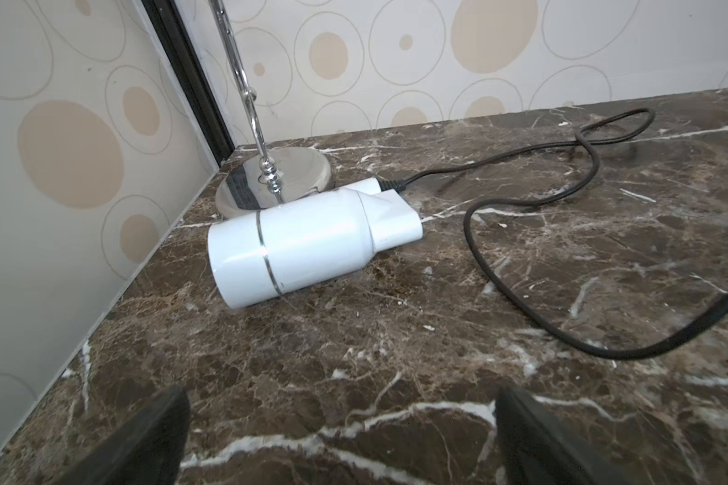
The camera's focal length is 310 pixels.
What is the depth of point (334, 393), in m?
0.195
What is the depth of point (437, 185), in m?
0.334
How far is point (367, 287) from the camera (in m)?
0.251
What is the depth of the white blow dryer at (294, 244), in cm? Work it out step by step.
Real size ≈ 15.4 cm
Edge pixels: (211, 270), (413, 209)
Apparent size = √((413 − 211)² + (270 − 209)²) = 211 px
Distance from the camera = focal length × real size / apparent size = 310 × 15.4 / 211 = 22.6 cm
